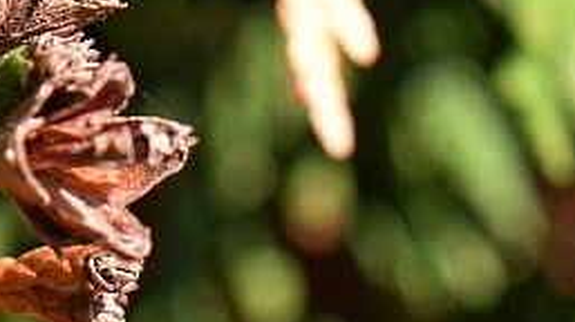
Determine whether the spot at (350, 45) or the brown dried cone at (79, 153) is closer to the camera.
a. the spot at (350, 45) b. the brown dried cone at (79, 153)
b
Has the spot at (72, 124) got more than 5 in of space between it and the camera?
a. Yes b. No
b
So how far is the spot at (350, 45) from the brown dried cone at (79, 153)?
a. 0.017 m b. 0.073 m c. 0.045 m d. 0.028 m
c
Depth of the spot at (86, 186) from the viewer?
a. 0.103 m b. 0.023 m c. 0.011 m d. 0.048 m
a
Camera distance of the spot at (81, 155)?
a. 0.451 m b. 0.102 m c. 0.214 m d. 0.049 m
b
